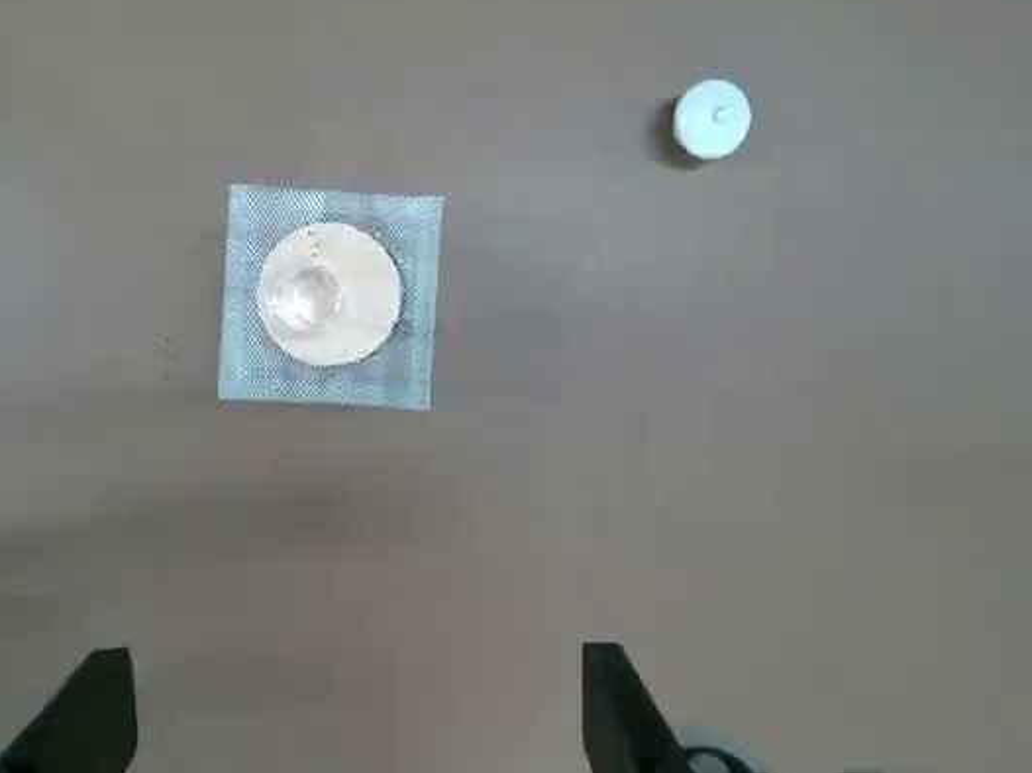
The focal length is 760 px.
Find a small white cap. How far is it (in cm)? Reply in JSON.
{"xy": [713, 120], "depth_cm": 51.8}
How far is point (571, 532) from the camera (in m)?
0.585
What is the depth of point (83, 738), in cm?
12.1
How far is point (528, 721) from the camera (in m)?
0.604
